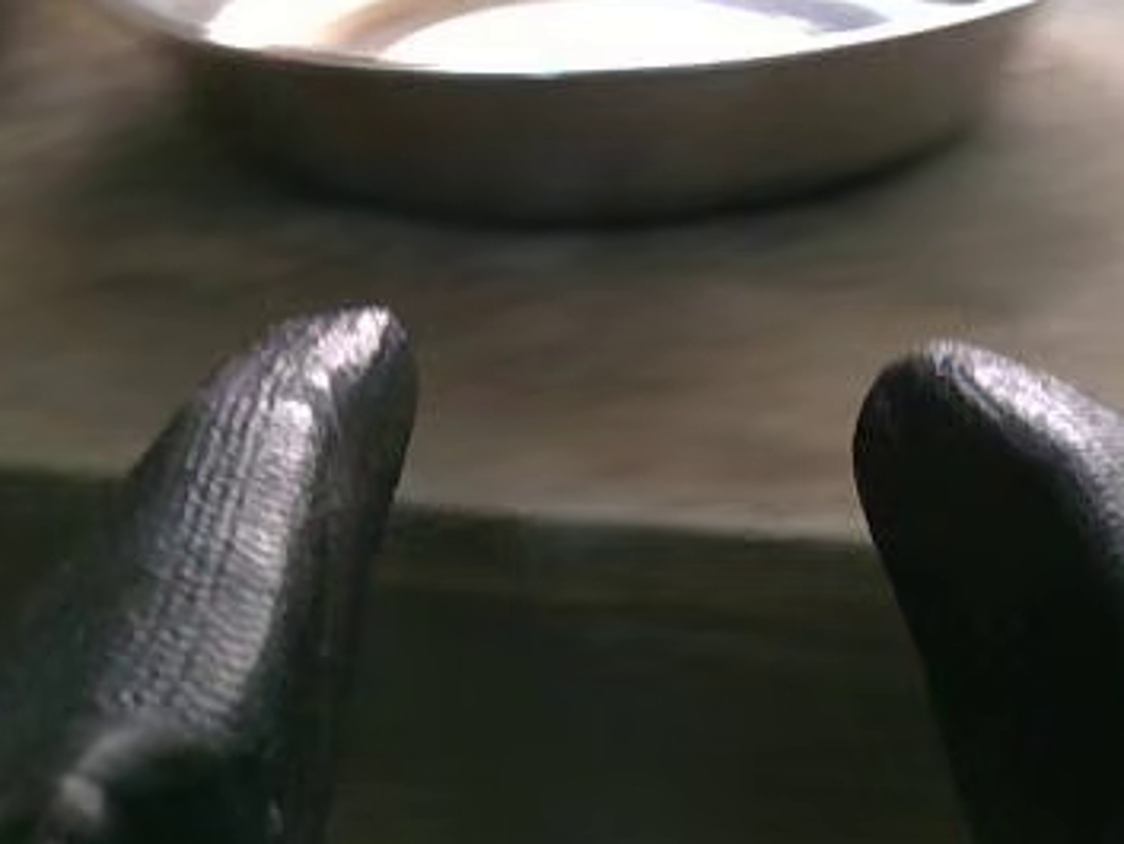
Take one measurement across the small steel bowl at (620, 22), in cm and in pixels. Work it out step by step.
Real size ≈ 14.1 cm
Endpoints: (128, 22), (1020, 22)
Apparent size = 1020 − 128 = 892 px
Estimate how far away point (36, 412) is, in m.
0.165
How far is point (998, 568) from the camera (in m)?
0.081
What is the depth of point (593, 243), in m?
0.201
